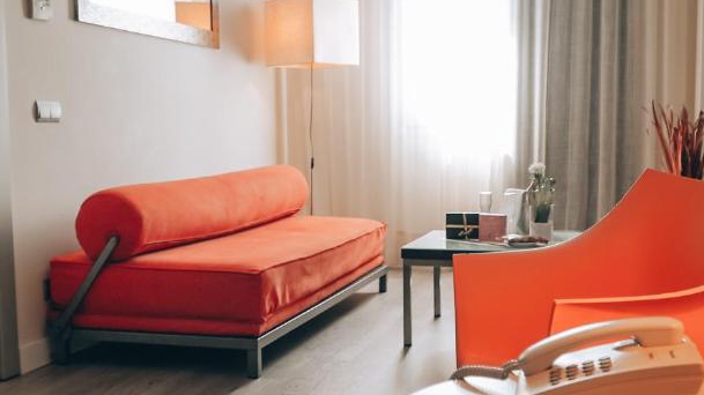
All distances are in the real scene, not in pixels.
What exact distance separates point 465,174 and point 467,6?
103 centimetres

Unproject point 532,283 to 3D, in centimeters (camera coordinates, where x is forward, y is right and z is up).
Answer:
(226, 45, -22)

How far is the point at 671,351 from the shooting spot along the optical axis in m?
1.15

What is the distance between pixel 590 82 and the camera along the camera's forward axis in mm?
5291

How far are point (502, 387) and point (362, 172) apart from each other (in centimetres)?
444

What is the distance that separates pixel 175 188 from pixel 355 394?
1272mm

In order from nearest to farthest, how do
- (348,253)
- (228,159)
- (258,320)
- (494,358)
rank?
(494,358) → (258,320) → (348,253) → (228,159)

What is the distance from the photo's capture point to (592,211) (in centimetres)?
535

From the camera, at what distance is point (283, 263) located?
3.38 meters

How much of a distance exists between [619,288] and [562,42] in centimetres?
332

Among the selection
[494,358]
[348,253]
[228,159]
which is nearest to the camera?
[494,358]

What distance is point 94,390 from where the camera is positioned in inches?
119

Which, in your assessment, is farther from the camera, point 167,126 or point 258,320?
point 167,126

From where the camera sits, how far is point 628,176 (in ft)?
17.3

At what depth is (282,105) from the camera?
5899 millimetres

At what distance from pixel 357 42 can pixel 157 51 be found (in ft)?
4.86

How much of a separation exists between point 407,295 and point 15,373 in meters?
1.51

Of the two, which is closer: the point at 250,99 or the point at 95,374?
the point at 95,374

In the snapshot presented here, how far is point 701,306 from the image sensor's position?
1745 millimetres

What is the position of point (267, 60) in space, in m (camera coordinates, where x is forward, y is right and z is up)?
(5.32, -0.50, 0.81)

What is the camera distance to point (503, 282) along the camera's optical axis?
226 cm

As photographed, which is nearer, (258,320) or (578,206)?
(258,320)

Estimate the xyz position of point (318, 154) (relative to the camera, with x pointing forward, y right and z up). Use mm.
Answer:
(5880, -220, 283)
